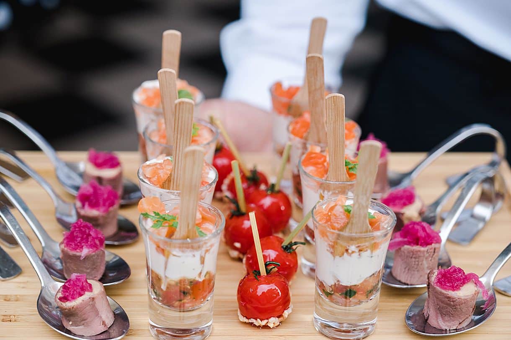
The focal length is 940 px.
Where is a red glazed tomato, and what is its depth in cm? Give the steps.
Position in the image: (274, 256)
Edge pixels: (246, 254), (297, 258)
Size in pixels = √((297 − 246)² + (258 − 254)²) = 51 px
Physical size ≈ 3.0 cm
Distance from the camera = focal length × physical size / size in pixels = 940 × 3.0 / 51 = 55.3 cm
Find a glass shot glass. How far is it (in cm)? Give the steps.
Position in the image: (309, 200)
Edge pixels: (304, 273), (322, 178)
Size in pixels = √((322 − 304)² + (273 − 178)²) = 97 px
Physical size ≈ 5.9 cm
Distance from the camera = focal length × physical size / size in pixels = 940 × 5.9 / 97 = 57.2 cm
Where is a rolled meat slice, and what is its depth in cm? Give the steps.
Position in the image: (84, 306)
Edge pixels: (68, 279), (100, 332)
Size in pixels = √((100 − 68)² + (332 − 279)²) = 62 px
Physical size ≈ 3.4 cm
Distance from the camera = focal length × physical size / size in pixels = 940 × 3.4 / 62 = 51.5 cm
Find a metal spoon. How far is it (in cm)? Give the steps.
Position in the image: (443, 231)
Edge pixels: (393, 286), (488, 172)
Size in pixels = √((488 − 393)² + (286 − 172)²) = 148 px
Physical size ≈ 9.7 cm
Distance from the camera = focal length × physical size / size in pixels = 940 × 9.7 / 148 = 61.6 cm
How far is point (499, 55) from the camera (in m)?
0.744
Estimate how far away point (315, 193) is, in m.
0.569
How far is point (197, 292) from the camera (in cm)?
51.4
